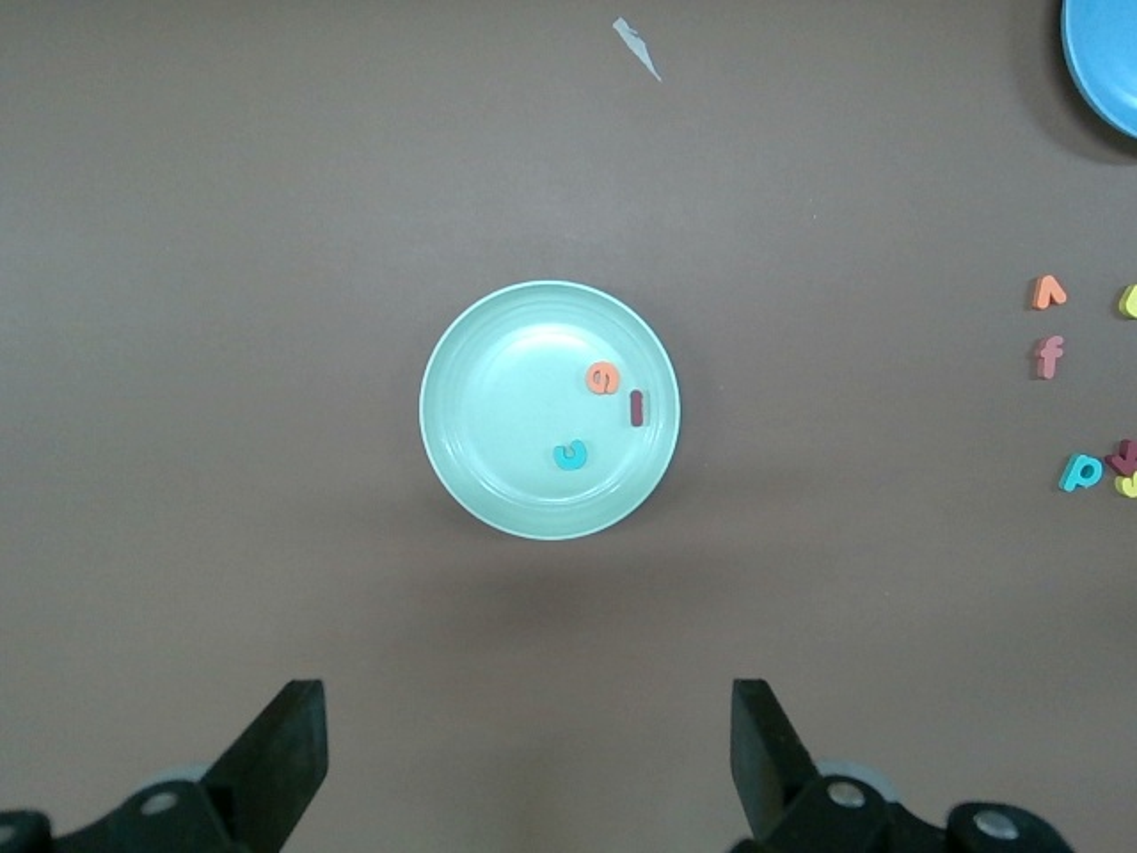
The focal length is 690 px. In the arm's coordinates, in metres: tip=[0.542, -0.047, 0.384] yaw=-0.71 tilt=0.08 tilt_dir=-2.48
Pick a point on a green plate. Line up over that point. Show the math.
Green plate: pixel (535, 439)
Going straight down, the gripper lands at: (568, 433)
Offset right in the image: about -0.025 m
Offset up in the image: about -0.004 m
Image right, in the arm's axes = (cos(yaw), sin(yaw)) = (cos(-0.71), sin(-0.71)) = (0.758, -0.652)
Image up, in the arm's axes = (-sin(yaw), cos(yaw)) = (0.652, 0.758)
Move = offset right * image right + offset up * image up = -0.025 * (0.758, -0.652) + (-0.004) * (0.652, 0.758) = (-0.022, 0.013) m
Target = tip + move = (0.542, -0.047) + (-0.022, 0.013) = (0.520, -0.034) m
Length of the move = sqrt((-0.022)^2 + 0.013^2) = 0.026 m
Lined up before moving (within 0.02 m)? 0.026 >= 0.02, so no
